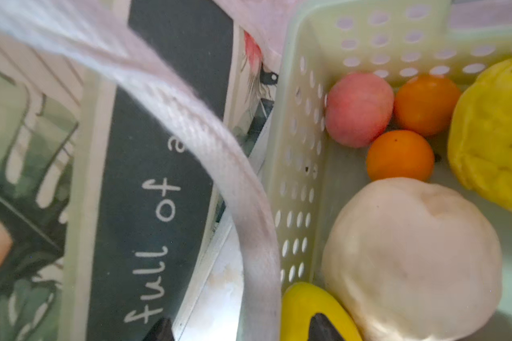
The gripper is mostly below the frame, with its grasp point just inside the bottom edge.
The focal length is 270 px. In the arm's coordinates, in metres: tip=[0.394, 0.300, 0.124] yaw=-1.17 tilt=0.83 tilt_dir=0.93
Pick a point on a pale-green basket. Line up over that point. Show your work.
Pale-green basket: pixel (295, 155)
Going straight down, the gripper lands at: (275, 306)
Offset right in the image ≈ 0.009 m
Offset up in the image ≈ 0.071 m
Image right, in the arm's axes = (cos(yaw), sin(yaw)) = (cos(-1.17), sin(-1.17)) = (0.390, -0.921)
Image up, in the arm's axes = (-sin(yaw), cos(yaw)) = (0.921, 0.390)
Move = offset right * image right + offset up * image up = 0.009 * (0.390, -0.921) + 0.071 * (0.921, 0.390) = (0.069, 0.019) m
New position = tip + move = (0.394, 0.300) + (0.069, 0.019) = (0.463, 0.319) m
Length of the move = sqrt(0.069^2 + 0.019^2) = 0.072 m
Already lined up (within 0.02 m)? 0.072 >= 0.02, so no
